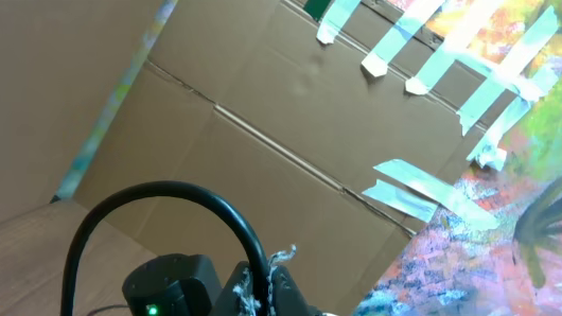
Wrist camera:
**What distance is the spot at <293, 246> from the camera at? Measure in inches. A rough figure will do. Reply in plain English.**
The camera is separated from the spot at <293, 246> by 36 inches.

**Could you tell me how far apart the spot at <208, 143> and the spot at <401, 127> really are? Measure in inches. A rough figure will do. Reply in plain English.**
Straight-line distance, the spot at <208, 143> to the spot at <401, 127>: 19 inches.

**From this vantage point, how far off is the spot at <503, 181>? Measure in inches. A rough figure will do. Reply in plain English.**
In this image, the depth of the spot at <503, 181> is roughly 34 inches.

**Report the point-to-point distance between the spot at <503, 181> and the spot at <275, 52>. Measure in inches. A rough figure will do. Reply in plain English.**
The vector from the spot at <503, 181> to the spot at <275, 52> has a length of 25 inches.

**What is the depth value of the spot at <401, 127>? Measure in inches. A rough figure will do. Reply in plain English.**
Measured from the camera, the spot at <401, 127> is 33 inches away.

